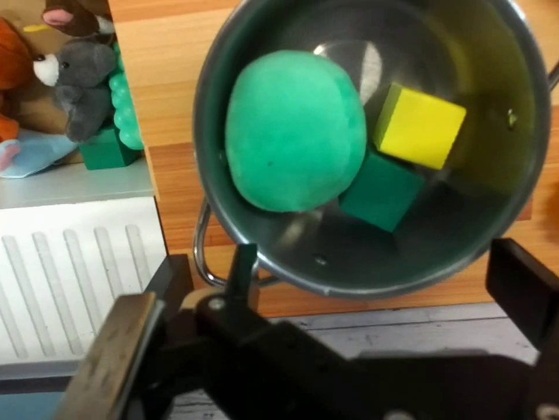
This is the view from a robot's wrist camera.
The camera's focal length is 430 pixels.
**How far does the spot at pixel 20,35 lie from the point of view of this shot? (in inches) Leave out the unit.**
12.4

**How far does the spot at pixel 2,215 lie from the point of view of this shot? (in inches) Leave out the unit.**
10.3

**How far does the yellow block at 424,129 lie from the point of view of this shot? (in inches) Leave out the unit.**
7.5

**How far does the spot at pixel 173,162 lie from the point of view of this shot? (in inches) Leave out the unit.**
9.4

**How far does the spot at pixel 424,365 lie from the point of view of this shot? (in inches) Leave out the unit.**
3.5

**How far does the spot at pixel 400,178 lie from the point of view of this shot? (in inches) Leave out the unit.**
7.9

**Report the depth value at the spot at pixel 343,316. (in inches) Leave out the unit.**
10.5

